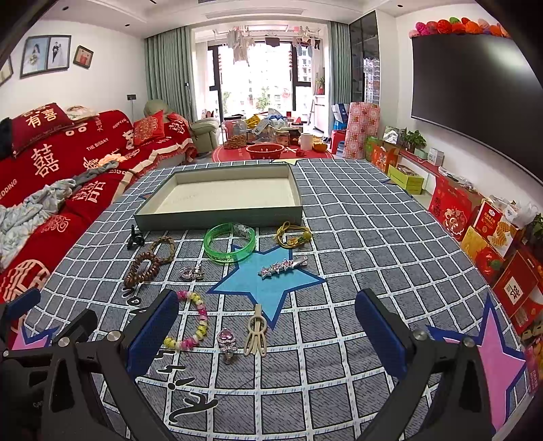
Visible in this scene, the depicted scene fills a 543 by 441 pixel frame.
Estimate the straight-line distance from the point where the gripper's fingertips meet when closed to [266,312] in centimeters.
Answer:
9.0

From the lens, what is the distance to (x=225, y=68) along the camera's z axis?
11.484 feet

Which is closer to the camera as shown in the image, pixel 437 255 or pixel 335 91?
pixel 437 255

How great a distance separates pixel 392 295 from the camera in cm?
20.7

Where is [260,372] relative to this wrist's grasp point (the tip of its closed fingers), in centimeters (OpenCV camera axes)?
(-0.6, 8.6, 2.3)

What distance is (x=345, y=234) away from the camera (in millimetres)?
305

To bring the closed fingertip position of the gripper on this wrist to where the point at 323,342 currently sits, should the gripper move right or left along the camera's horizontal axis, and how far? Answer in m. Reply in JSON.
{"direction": "right", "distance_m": 0.053}

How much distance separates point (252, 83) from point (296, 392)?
5.010 m

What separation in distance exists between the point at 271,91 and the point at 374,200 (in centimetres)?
467.4

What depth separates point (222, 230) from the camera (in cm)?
31.8

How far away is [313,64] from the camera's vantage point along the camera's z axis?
3.492m

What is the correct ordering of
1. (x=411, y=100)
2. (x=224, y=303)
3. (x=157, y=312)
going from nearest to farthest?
(x=157, y=312) < (x=224, y=303) < (x=411, y=100)

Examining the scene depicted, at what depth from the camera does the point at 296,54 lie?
337.3 centimetres

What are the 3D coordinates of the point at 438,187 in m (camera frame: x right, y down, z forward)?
(1.362, -0.354, 1.199)

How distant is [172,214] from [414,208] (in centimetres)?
46.5

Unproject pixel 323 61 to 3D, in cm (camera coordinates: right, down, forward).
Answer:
(120.7, -357.4, 318.3)

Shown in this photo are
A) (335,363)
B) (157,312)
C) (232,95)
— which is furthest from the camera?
(232,95)

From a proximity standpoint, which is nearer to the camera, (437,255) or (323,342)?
(323,342)

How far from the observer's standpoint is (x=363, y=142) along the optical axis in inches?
91.03

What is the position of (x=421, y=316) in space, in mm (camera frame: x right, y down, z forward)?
(178, 96, 175)

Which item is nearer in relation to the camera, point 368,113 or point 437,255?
point 437,255

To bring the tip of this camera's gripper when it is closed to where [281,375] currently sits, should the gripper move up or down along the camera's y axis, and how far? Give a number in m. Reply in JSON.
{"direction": "down", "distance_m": 0.087}

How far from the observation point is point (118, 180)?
39.46 inches

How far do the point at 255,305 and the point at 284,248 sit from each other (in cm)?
9.8

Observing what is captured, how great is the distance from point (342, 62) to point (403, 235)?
141.69 inches

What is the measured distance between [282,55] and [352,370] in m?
5.143

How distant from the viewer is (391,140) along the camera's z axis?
213.6 cm
